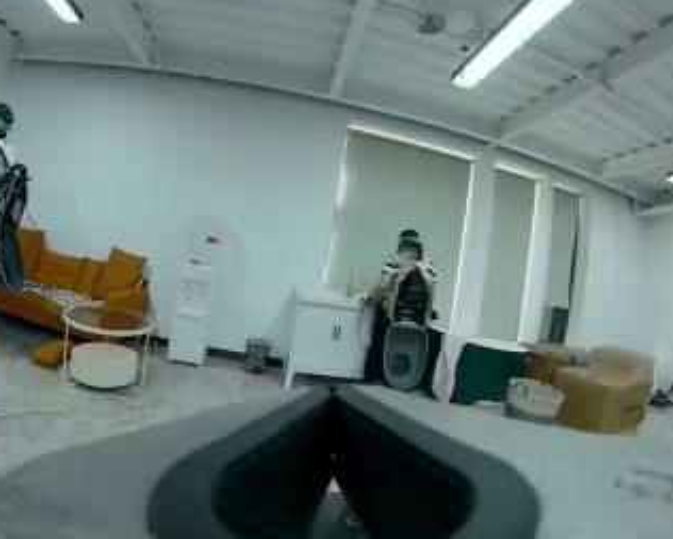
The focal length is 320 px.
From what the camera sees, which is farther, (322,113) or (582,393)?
(322,113)

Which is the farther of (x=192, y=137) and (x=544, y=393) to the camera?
(x=192, y=137)

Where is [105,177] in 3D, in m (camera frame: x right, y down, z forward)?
(-2.109, -0.785, 2.427)

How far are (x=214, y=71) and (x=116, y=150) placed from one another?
1.168 meters

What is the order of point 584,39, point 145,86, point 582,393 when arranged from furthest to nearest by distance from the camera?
point 145,86 > point 582,393 > point 584,39

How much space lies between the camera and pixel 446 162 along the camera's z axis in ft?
10.242

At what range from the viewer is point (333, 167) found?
2849 millimetres

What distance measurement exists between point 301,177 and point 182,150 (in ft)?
3.690

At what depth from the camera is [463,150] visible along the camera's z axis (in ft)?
10.215

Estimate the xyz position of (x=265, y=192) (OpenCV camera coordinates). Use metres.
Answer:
(-0.635, -0.676, 2.736)

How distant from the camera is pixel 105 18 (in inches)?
70.35

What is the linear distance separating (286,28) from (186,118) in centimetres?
124.0

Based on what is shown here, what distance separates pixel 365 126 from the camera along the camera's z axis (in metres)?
2.882

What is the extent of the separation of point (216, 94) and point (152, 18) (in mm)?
886

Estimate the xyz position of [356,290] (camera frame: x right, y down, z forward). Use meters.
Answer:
(0.189, 0.201, 2.995)

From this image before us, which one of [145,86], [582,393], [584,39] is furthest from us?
[145,86]

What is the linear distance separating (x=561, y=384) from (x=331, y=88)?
311.7cm

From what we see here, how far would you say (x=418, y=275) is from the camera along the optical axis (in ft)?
7.040

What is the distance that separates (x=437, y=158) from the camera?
10.166 ft

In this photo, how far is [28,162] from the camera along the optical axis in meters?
2.231

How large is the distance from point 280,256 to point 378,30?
78.27 inches

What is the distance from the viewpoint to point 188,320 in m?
2.422

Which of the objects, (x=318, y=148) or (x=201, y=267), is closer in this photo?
(x=201, y=267)
